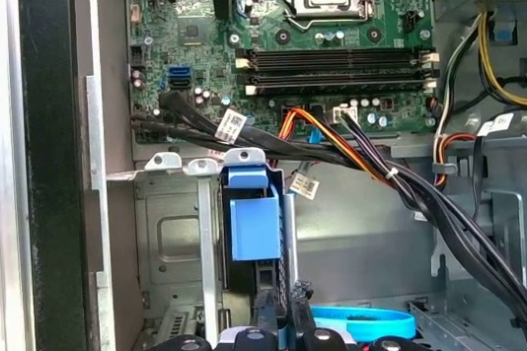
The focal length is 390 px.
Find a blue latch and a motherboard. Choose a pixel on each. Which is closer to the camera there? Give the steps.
Blue latch: at (256, 216), depth ≈ 16.7 cm
Motherboard: at (263, 16), depth ≈ 31.0 cm
Compare the depths: 16.7 < 31.0
Closer: blue latch
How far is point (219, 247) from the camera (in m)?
0.169
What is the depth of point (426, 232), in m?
0.338
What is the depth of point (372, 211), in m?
0.334
